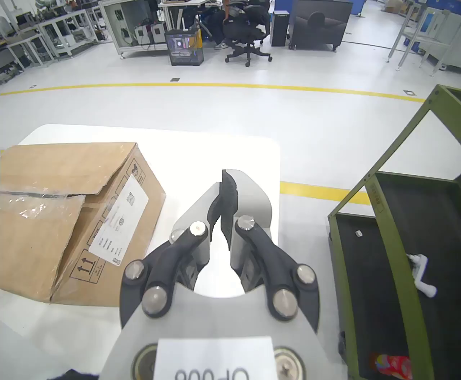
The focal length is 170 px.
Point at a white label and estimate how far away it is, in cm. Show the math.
Position in the image: (111, 241)
Opposite edges: (103, 258), (141, 188)
Size in the image = sqrt((141 - 103)^2 + (258 - 188)^2) = 80 px
Actual size: about 12.7 cm
Distance = focal length * actual size / size in the image = 170 * 12.7 / 80 = 27.0 cm
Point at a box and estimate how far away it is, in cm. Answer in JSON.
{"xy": [65, 197], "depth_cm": 22.9}
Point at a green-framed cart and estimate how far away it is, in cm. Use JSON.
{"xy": [384, 316], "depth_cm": 58.1}
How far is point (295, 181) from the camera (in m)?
1.192
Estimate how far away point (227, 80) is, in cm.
220.4
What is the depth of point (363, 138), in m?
1.439
